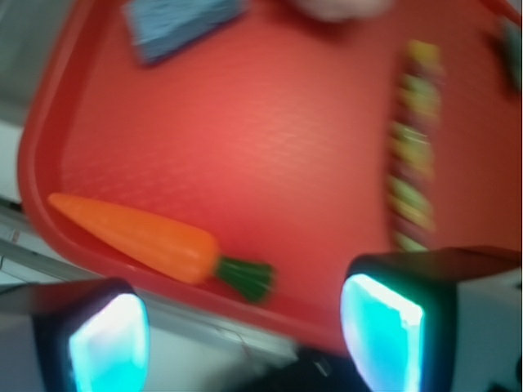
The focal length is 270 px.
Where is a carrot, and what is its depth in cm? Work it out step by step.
Position in the image: (178, 249)
Endpoints: (48, 198), (269, 286)
Size in pixels = √((269 − 48)² + (286 − 198)²) = 238 px
True size ≈ 12.1 cm
Depth = focal length × true size ÷ size in pixels = 270 × 12.1 ÷ 238 = 13.7 cm
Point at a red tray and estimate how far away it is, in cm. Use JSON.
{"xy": [249, 139], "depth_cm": 15.6}
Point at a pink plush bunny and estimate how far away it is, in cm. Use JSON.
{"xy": [338, 14], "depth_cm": 14.4}
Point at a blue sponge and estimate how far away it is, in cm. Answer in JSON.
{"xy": [162, 24], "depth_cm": 13.9}
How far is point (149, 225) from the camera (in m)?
0.13
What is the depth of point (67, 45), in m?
0.14
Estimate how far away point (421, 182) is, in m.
0.15
